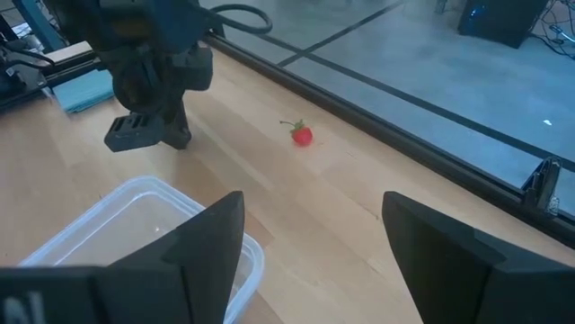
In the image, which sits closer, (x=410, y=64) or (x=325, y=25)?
(x=410, y=64)

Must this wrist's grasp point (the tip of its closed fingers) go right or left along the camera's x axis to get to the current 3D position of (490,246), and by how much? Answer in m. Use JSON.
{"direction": "right", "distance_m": 0.035}

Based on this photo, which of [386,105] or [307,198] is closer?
[307,198]

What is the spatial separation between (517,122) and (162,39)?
6.989ft

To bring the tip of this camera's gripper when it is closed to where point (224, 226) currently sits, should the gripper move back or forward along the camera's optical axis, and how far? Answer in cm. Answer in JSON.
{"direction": "back", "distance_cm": 2.8}

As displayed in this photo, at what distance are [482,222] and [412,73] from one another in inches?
85.30

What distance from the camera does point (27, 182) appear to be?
0.398m

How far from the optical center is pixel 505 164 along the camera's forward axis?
1.549 meters

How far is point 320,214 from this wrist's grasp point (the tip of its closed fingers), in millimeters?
234

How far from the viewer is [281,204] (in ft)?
1.147

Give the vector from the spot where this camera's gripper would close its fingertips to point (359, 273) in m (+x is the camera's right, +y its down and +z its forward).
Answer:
(0.061, 0.090, 0.179)

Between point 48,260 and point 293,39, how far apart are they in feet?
9.198

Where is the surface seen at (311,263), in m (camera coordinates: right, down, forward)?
(0.024, 0.102, 0.298)

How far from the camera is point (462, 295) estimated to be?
0.066 m

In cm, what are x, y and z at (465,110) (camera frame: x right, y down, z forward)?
(114.9, -33.5, 187.2)

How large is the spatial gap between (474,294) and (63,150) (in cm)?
54.0

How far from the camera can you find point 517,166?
1.534 m

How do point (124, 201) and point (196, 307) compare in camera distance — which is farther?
point (124, 201)

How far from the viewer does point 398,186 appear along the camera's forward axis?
1.170 ft

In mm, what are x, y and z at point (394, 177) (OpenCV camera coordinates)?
(135, 19, 367)

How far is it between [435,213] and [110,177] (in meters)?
0.421

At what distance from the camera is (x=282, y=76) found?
0.517 meters

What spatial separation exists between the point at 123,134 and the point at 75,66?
0.434 m

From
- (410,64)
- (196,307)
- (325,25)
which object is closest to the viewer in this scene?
(196,307)

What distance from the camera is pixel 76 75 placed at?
576 millimetres

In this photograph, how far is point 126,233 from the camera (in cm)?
29.8

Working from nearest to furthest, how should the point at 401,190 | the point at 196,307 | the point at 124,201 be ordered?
the point at 196,307, the point at 124,201, the point at 401,190
